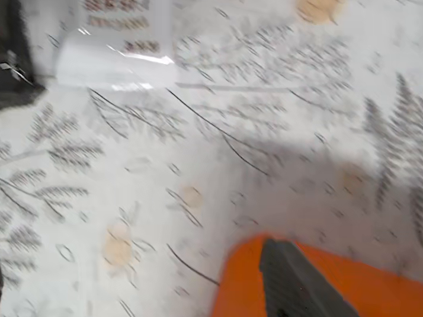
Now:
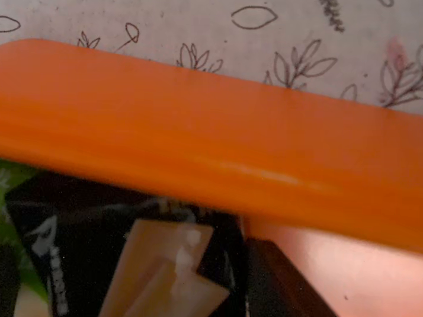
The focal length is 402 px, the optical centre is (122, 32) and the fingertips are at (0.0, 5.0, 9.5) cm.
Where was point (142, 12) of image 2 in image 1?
[327, 226]
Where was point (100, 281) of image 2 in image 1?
out of view
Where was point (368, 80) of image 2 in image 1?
out of view
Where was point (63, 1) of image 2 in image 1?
[284, 214]
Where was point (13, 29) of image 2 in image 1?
[252, 226]
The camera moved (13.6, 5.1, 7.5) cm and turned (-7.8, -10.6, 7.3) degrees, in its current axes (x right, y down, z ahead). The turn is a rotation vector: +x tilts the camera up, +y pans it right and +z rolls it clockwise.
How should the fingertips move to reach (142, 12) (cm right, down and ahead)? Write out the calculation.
Same point in image 1: (327, 226)
Lens distortion: small
With the camera's turn undone = (327, 226) rotated by (7.8, 10.6, -7.3) degrees = (439, 148)
Shift in x = 439 − 142 = 297 px
Pixels from centre = 439 − 122 = 317 px
Depth = (focal length × move right − pixels from centre × move ahead) / shift = (402 × 13.6 − 317 × 7.5) / 297 = (5467.2 − 2377.5) / 297 = 3089.7 / 297 = 10.4 cm
Right of the camera = (x − centre x) × depth / focal length = (142 − 122) × 10.4 / 402 = 0.5 cm
Down from the camera = (y − centre y) × depth / focal length = (12 − 32) × 10.4 / 402 = -0.5 cm
From the fingertips = (right, down, depth) − fingertips = (0.5, -0.5, 10.4) − (0.0, 5.0, 9.5) = (0.5, -5.5, 0.9) cm
Between the fingers? no
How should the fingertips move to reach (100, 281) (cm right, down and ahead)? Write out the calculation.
Same point in image 1: out of view, so can't triangulate
Estimated depth ≈ 8.1 cm
Right of the camera ≈ -0.5 cm
Down from the camera ≈ 4.7 cm
From the fingertips = (right, down, depth) − fingertips = (-0.5, 4.7, 8.1) − (0.0, 5.0, 9.5) = (-0.5, -0.3, -1.4) cm
Between the fingers? yes
